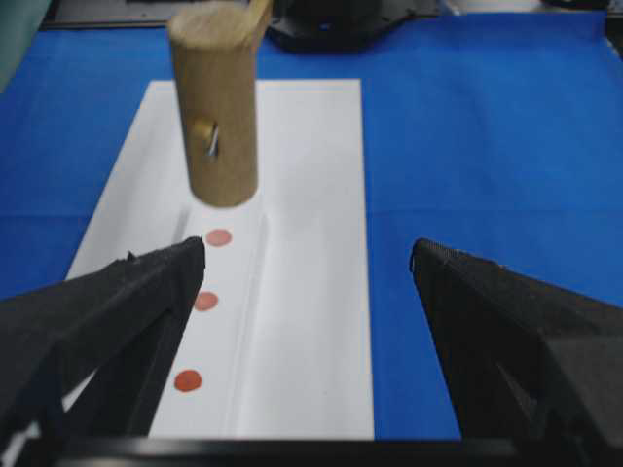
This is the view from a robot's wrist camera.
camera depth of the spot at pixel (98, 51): 0.709 m
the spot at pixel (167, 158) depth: 0.552 m
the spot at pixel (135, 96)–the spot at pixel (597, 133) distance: 0.449 m
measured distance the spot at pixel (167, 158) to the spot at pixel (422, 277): 0.431 m
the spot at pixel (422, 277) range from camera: 0.155 m
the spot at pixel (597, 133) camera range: 0.565 m
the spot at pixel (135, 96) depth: 0.636 m
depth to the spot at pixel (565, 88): 0.623 m
